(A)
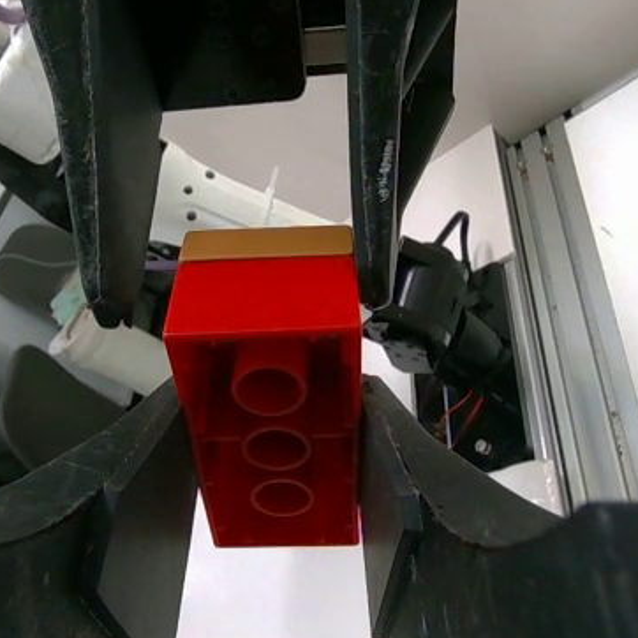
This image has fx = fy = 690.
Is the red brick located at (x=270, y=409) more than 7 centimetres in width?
No
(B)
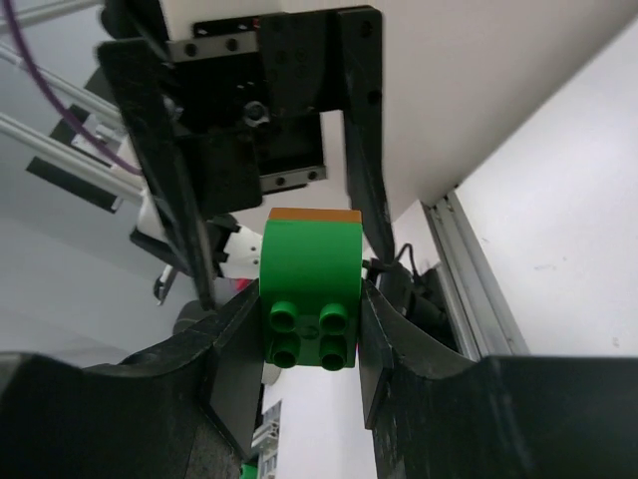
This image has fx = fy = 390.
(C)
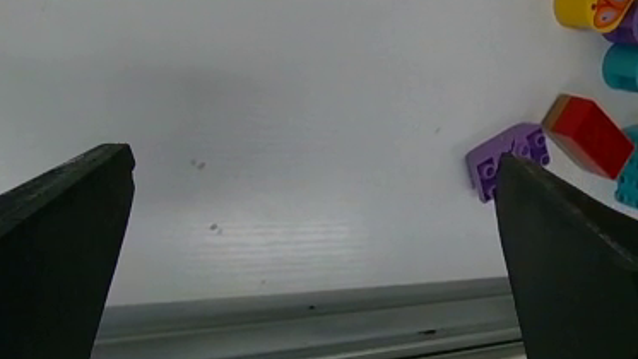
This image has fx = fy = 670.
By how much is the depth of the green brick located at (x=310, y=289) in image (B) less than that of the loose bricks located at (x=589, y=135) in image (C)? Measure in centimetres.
35.8 centimetres
